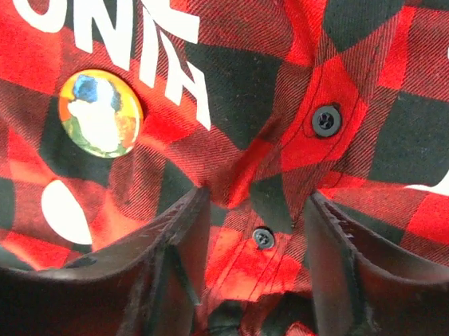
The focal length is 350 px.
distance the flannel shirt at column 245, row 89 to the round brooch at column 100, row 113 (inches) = 3.0
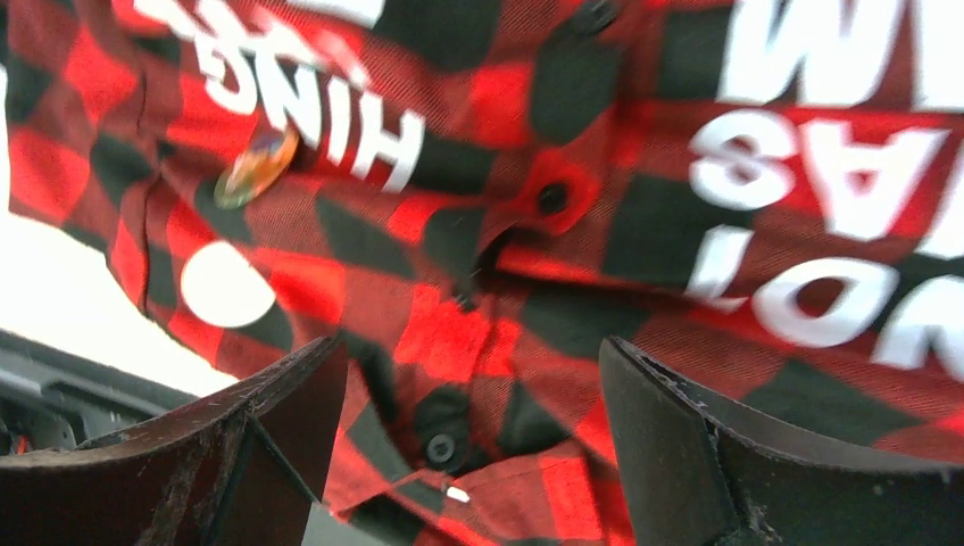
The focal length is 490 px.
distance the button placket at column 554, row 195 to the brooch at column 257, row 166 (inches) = 5.0
